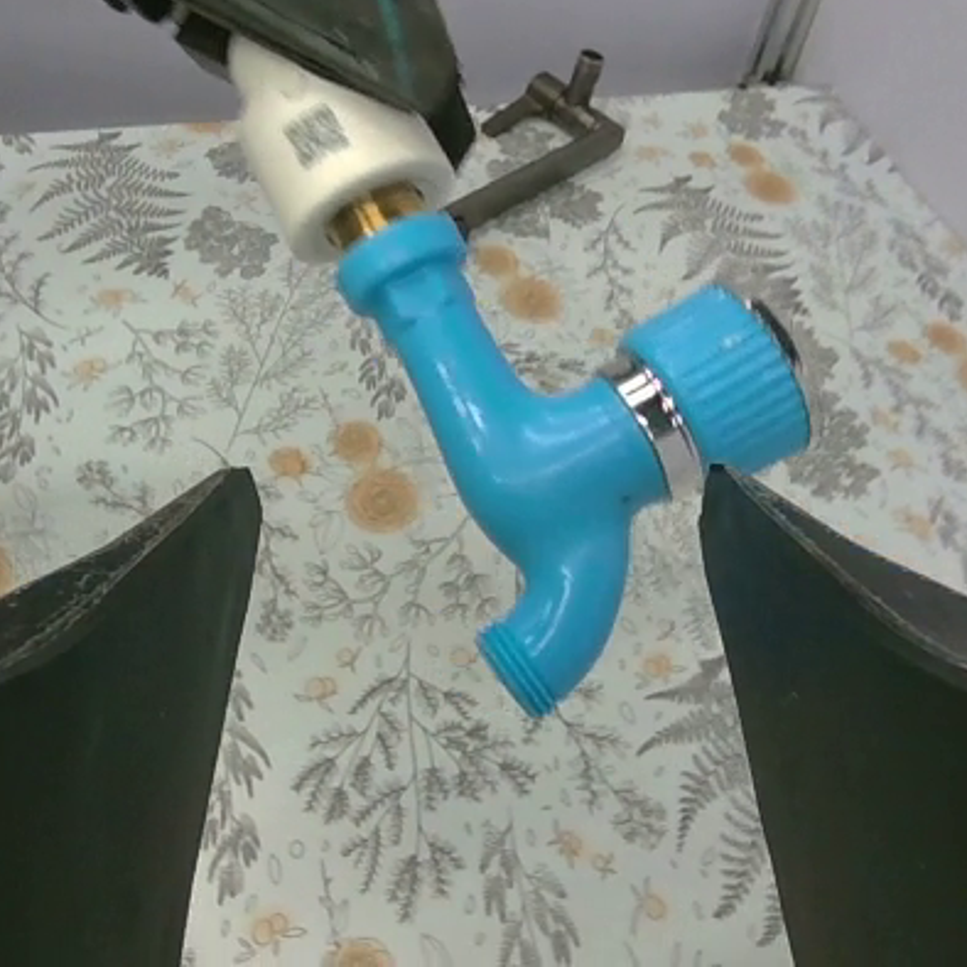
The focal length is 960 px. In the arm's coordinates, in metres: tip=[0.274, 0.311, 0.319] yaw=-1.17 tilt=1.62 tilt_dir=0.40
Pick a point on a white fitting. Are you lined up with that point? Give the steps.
White fitting: pixel (325, 143)
Spot straight below the gripper: (376, 947)
Gap right in the picture ≈ -0.031 m
Gap up in the picture ≈ 0.071 m
Picture right, in the arm's axes = (cos(yaw), sin(yaw)) = (cos(-1.17), sin(-1.17)) = (0.390, -0.921)
Picture up, in the arm's axes = (-sin(yaw), cos(yaw)) = (0.921, 0.390)
Move = gap right × picture right + gap up × picture up = -0.031 × (0.390, -0.921) + 0.071 × (0.921, 0.390) = (0.053, 0.056) m
Goal = tip + move = (0.274, 0.311) + (0.053, 0.056) = (0.327, 0.367) m
Length of the move = √(0.053² + 0.056²) = 0.077 m
Lined up (within 0.02 m)? 0.077 ≥ 0.02, so no
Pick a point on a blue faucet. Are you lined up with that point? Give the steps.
Blue faucet: pixel (553, 470)
Spot straight below the gripper: (376, 947)
Gap right in the picture ≈ 0.017 m
Gap up in the picture ≈ 0.019 m
Picture right, in the arm's axes = (cos(yaw), sin(yaw)) = (cos(-1.17), sin(-1.17)) = (0.390, -0.921)
Picture up, in the arm's axes = (-sin(yaw), cos(yaw)) = (0.921, 0.390)
Move = gap right × picture right + gap up × picture up = 0.017 × (0.390, -0.921) + 0.019 × (0.921, 0.390) = (0.024, -0.008) m
Goal = tip + move = (0.274, 0.311) + (0.024, -0.008) = (0.298, 0.303) m
Length of the move = √(0.024² + (-0.008)²) = 0.025 m
Lined up (within 0.02 m)? 0.025 ≥ 0.02, so no
